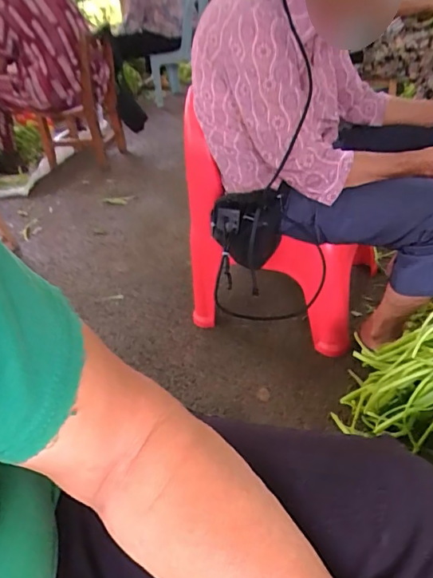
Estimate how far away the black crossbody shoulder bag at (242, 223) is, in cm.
95.2
